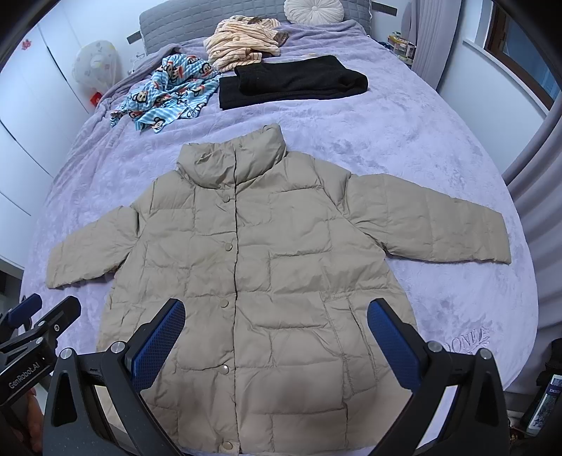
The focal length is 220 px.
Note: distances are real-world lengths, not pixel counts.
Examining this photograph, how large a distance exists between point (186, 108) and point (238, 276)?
1.901 feet

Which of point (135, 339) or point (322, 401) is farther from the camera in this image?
point (322, 401)

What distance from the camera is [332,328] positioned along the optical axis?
0.28m

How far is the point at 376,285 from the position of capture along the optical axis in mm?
303

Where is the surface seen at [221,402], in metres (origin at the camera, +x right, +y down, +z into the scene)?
(-0.074, 0.223, 0.227)

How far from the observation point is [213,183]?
0.41 metres

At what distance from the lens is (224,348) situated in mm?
273

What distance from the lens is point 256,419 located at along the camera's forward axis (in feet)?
0.69

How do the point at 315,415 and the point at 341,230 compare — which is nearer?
the point at 315,415

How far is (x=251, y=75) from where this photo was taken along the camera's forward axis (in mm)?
518

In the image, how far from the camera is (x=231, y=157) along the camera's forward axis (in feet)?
1.33

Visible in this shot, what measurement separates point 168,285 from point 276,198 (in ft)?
0.83

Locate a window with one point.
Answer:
[527,45]

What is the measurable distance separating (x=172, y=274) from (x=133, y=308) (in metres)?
0.11

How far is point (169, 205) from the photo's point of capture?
40.8cm

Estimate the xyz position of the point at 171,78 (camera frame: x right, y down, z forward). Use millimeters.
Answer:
(-398, -621, 587)

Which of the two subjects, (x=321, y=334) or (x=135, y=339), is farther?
(x=321, y=334)

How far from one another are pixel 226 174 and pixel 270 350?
327 millimetres
